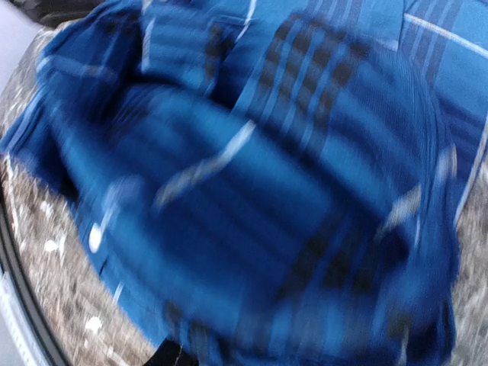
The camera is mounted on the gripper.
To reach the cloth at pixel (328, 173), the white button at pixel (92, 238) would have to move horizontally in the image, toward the right.
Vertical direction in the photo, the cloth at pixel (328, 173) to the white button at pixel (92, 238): down.
